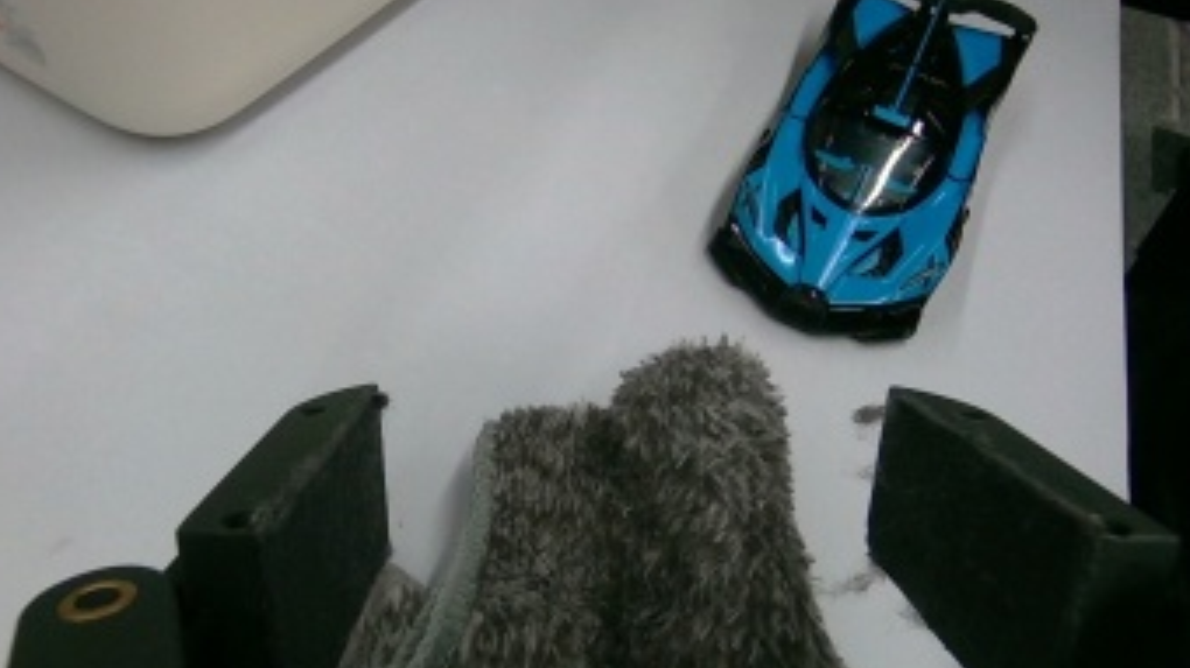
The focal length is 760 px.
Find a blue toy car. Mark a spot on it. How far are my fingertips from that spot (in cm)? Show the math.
Where the fingertips would meet: pixel (628, 435), depth ~ 11.4 cm
Blue toy car: pixel (838, 236), depth ~ 22.5 cm
Forward = object depth - fingertip depth = 22.5 - 11.4 = 11.1 cm
Right of the fingertips ~ 7.2 cm
Down from the fingertips ~ -5.2 cm
Straight-line distance = sqrt(forward**2 + right**2 + down**2) = sqrt(11.1**2 + 7.2**2 + (-5.2)**2) = 14.2 cm
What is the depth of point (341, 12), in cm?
26.4
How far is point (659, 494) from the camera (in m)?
0.152
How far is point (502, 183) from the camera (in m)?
0.254
